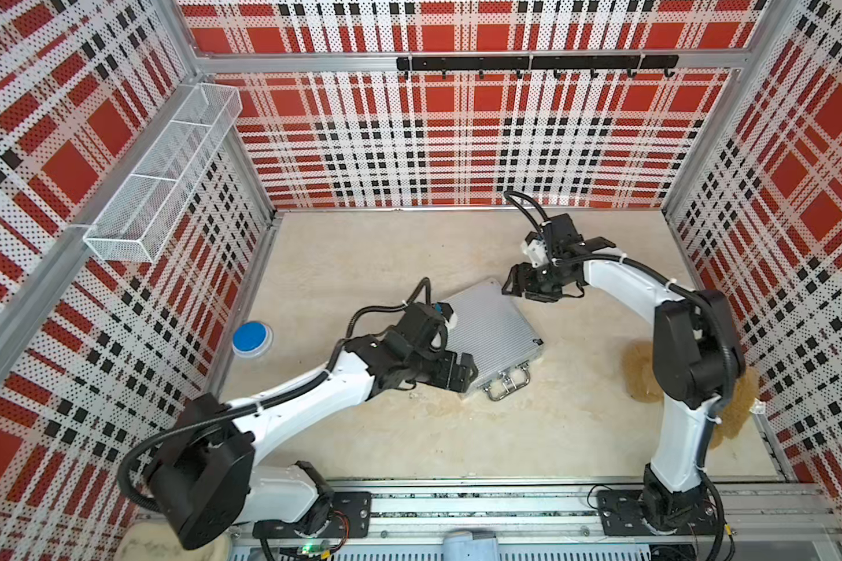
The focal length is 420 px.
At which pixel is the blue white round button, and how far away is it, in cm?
(250, 342), 94.3 cm
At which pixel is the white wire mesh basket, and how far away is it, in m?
(135, 226), 0.691 m
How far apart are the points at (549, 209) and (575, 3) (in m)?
0.587
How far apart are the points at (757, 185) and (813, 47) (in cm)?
27.3
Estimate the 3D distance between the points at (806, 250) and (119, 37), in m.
1.289
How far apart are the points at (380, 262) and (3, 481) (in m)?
0.751
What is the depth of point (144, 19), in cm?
78.6
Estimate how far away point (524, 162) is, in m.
1.176
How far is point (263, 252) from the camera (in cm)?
116.9
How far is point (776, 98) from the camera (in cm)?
86.3
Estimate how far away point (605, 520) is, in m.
0.737
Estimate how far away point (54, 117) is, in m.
0.607
